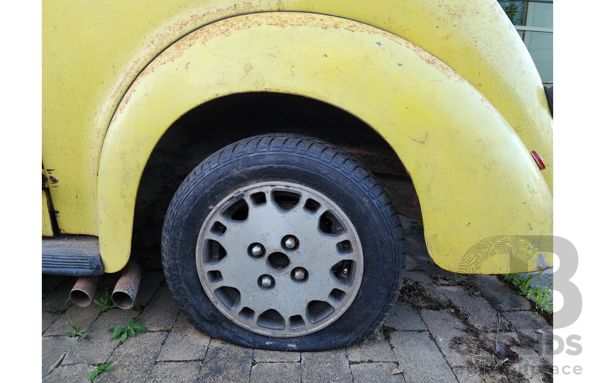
I'm about to grab the exhaust pipe seen at 127,286. How wide is it?
Answer:
Roughly 54 millimetres.
How far off is the paving stone seen at 99,338 from whoever took this picture?
Answer:
Roughly 953 millimetres.
Depth of the dual exhaust pipe seen at 119,290 from the viewer?
Answer:
Roughly 886 millimetres.
